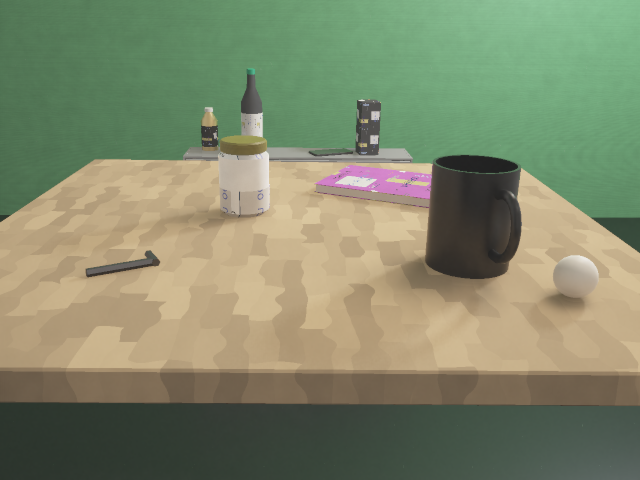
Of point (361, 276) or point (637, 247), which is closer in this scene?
point (361, 276)

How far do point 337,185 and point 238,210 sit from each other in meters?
0.18

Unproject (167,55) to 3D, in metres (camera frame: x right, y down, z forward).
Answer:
(-0.728, -0.881, 2.993)

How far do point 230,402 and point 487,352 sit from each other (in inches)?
7.94

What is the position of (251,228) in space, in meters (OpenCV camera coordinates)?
(-0.084, -0.014, 0.765)

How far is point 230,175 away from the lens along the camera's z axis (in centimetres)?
78.4

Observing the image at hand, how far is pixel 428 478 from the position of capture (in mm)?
1430

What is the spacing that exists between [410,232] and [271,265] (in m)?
0.20

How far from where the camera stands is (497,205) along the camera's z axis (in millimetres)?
605

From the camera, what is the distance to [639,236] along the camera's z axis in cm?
307.1

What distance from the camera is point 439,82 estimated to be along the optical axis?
3.09 m

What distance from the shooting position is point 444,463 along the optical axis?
1.48 metres

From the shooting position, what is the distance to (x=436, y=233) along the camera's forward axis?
63.6 cm

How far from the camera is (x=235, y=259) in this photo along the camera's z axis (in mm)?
667

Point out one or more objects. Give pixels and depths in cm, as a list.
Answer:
- jar (243,176): 78.2 cm
- book (378,185): 91.9 cm

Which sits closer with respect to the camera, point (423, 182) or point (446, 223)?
point (446, 223)

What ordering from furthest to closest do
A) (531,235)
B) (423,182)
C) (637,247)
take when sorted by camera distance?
1. (637,247)
2. (423,182)
3. (531,235)

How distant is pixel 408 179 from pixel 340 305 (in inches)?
17.12
